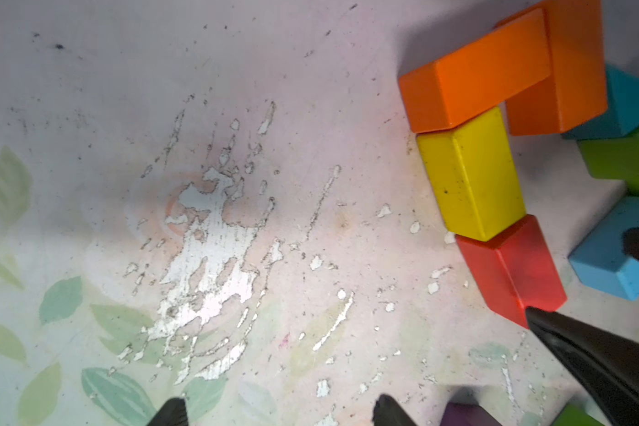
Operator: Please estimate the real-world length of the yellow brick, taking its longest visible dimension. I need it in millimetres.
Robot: 58 millimeters.
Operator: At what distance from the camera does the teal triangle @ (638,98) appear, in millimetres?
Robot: 163 millimeters.
